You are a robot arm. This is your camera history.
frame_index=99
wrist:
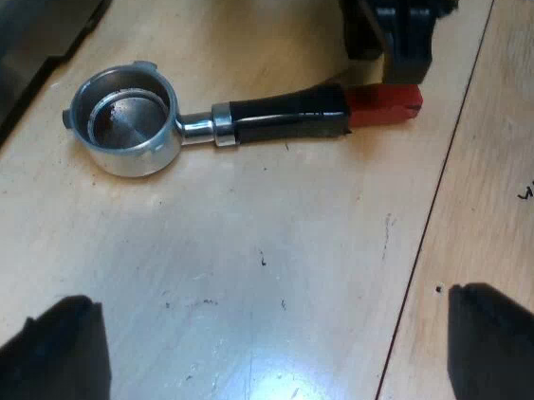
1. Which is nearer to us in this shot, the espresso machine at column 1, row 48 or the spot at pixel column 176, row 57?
The espresso machine at column 1, row 48.
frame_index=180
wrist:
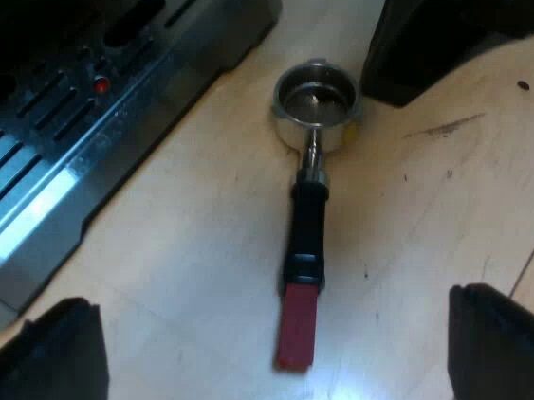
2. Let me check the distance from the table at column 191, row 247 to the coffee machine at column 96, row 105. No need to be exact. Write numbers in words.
Eleven centimetres.
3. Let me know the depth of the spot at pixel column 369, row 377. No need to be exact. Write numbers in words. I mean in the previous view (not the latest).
Thirty centimetres.
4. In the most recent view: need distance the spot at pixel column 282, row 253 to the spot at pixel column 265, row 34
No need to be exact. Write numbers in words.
Nineteen centimetres.
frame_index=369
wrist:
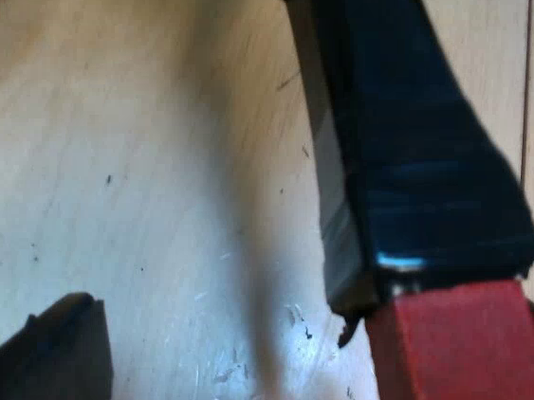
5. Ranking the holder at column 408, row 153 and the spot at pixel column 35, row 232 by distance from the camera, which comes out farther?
The spot at pixel column 35, row 232.
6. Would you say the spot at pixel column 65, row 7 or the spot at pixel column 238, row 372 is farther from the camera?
The spot at pixel column 65, row 7.
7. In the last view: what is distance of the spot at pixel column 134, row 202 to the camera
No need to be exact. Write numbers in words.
Twenty-four centimetres.
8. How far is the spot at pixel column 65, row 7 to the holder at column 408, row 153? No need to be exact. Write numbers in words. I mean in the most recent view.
Twenty-four centimetres.
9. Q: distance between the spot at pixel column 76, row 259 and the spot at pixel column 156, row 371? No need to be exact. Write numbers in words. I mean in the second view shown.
Nine centimetres.
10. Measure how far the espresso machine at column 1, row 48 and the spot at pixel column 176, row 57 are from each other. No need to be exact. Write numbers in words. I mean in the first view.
Eleven centimetres.
